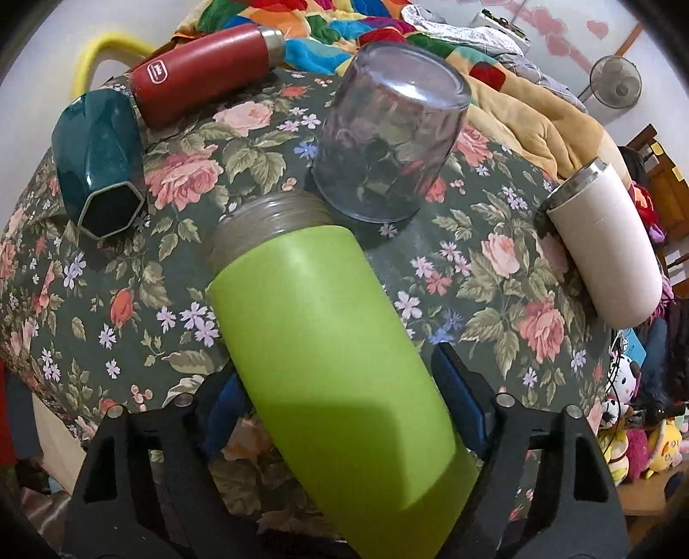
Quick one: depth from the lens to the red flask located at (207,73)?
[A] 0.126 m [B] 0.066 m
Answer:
[A]
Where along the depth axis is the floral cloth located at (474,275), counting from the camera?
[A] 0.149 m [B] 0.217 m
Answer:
[A]
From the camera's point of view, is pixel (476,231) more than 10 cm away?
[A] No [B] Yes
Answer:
[B]
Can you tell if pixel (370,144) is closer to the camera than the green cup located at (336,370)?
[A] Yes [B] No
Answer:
[B]
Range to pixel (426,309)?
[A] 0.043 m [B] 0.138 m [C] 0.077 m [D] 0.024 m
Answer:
[B]
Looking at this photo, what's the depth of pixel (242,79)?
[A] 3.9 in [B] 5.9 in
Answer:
[B]
